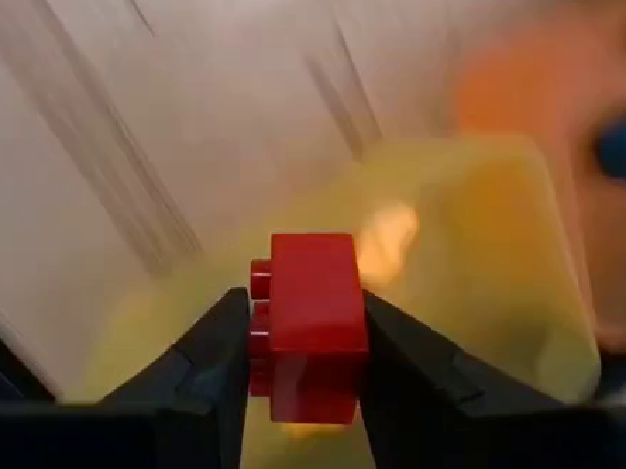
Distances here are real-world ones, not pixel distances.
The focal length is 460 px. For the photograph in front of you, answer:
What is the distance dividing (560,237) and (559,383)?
78 millimetres

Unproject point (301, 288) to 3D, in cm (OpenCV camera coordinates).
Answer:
(-0.3, 1.1, 9.3)

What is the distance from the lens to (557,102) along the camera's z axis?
231mm

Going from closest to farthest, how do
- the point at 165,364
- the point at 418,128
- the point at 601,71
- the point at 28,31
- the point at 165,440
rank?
the point at 165,440 < the point at 165,364 < the point at 28,31 < the point at 418,128 < the point at 601,71

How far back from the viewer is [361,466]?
0.745 ft

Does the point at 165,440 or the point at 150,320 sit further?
the point at 150,320

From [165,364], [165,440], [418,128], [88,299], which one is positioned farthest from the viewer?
[418,128]

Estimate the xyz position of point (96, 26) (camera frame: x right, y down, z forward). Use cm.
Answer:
(-7.8, -7.5, 15.6)

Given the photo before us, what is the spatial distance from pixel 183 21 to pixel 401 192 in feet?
0.332

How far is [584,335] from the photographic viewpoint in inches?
7.66

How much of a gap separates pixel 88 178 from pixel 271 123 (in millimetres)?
77

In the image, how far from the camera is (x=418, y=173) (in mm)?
158

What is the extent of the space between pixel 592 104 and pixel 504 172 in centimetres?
10.1

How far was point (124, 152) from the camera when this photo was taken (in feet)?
0.570

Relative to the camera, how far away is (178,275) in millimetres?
197

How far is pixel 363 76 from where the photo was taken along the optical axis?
19.6 cm

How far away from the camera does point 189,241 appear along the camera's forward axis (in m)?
0.194

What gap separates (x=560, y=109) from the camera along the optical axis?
23.3cm

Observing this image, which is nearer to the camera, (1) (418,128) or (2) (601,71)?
(1) (418,128)

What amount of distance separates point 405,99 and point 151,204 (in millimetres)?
118

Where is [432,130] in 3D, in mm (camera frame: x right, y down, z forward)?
(53, -47, 215)

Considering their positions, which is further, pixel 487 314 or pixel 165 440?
pixel 487 314
